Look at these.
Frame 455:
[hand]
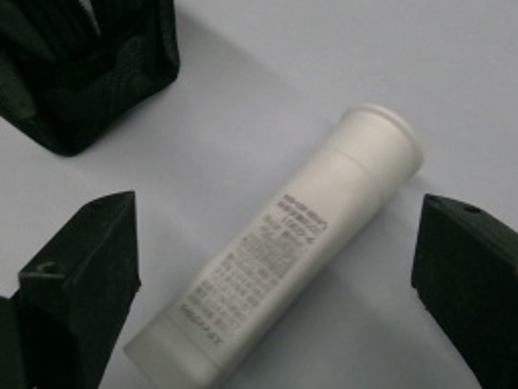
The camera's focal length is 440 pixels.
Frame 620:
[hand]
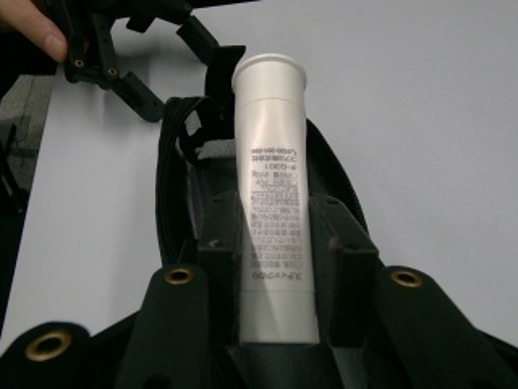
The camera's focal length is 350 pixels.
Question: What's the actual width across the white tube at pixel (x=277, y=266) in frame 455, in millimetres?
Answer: 19

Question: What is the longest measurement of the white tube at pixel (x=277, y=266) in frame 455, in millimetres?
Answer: 88

